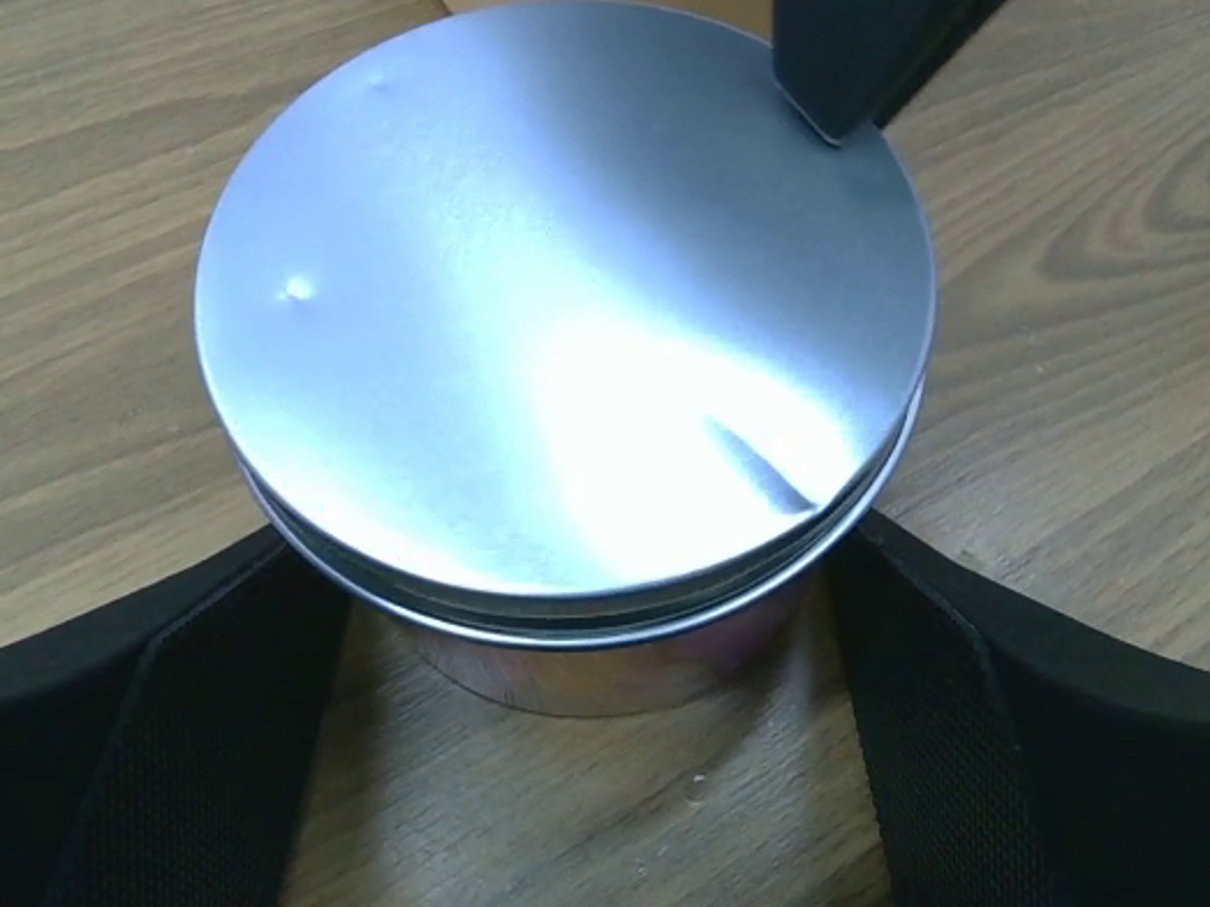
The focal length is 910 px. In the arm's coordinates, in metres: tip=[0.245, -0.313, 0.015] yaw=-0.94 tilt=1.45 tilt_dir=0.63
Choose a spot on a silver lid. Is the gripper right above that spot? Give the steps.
Silver lid: at (565, 334)
Spot straight below the gripper: (587, 518)
Offset right in the picture ≈ -0.002 m
Offset up in the picture ≈ -0.007 m, after correcting for the viewing angle (in raw pixels, the point is above the landing spot)
Picture right, in the arm's axes = (cos(yaw), sin(yaw)) = (cos(-0.94), sin(-0.94)) = (0.590, -0.808)
Picture up, in the arm's axes = (-sin(yaw), cos(yaw)) = (0.808, 0.590)
Move = offset right * picture right + offset up * picture up = -0.002 * (0.590, -0.808) + (-0.007) * (0.808, 0.590) = (-0.007, -0.003) m
New position = tip + move = (0.245, -0.313) + (-0.007, -0.003) = (0.238, -0.316) m
Distance to move = sqrt((-0.007)^2 + (-0.003)^2) = 0.008 m
Lined up (within 0.02 m)? 0.008 < 0.02, so yes
